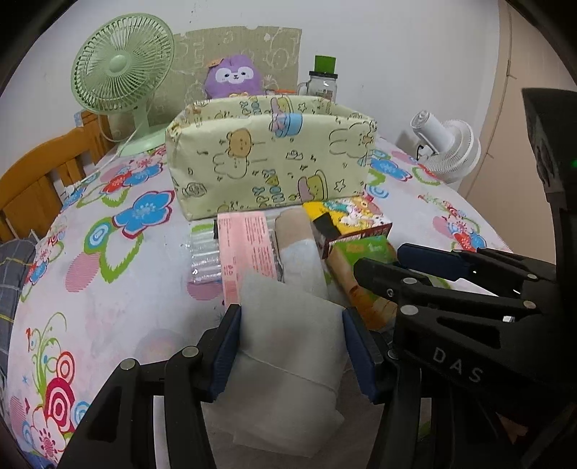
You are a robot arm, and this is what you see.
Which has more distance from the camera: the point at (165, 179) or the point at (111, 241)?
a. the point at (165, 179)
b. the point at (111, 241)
a.
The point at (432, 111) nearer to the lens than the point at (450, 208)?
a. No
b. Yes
a.
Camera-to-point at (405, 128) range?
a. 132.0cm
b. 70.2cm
b.
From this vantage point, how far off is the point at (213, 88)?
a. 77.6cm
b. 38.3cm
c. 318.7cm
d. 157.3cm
b.
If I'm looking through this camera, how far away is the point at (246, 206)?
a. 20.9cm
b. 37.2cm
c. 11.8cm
a.
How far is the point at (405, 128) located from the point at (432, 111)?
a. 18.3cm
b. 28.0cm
a.
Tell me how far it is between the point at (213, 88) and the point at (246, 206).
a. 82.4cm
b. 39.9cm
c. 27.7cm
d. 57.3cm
b.
